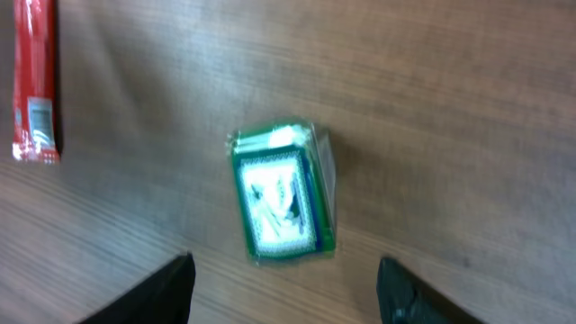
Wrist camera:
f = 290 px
Q1. Suppose a robot must pull the red packet located at (34, 66), not push it, so it ends up further off-centre in the image. Which side of the red packet located at (34, 66) should the gripper hold, right or left?
A1. left

Q2. If the gripper pulled the black-and-white barcode located at (39, 103) sideways toward itself, which way would the black-and-white barcode located at (39, 103) slide, left or right, from the camera's view?
A2. right

